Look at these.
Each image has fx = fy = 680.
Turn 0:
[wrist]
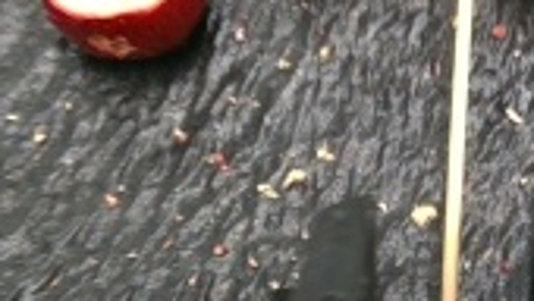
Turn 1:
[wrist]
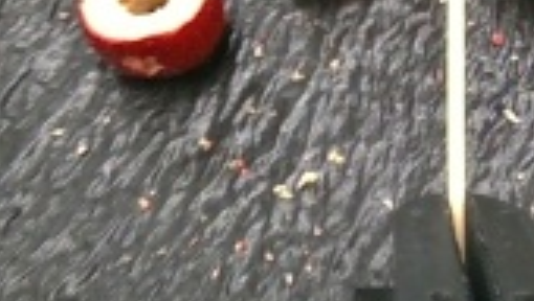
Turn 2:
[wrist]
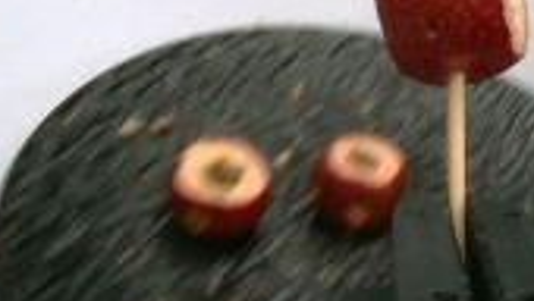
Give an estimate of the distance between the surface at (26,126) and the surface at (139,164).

about 5.3 cm

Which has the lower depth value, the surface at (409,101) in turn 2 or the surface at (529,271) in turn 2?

the surface at (529,271) in turn 2

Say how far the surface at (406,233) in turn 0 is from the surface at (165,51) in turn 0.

about 5.8 cm

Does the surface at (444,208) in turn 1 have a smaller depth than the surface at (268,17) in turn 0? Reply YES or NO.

YES

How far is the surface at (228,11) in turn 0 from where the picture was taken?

about 14.6 cm

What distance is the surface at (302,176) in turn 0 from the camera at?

about 13.1 cm

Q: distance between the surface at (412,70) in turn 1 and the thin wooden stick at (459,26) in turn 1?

about 1.4 cm

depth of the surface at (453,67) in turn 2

about 9.8 cm

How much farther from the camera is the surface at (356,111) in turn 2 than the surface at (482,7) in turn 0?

12.1 cm

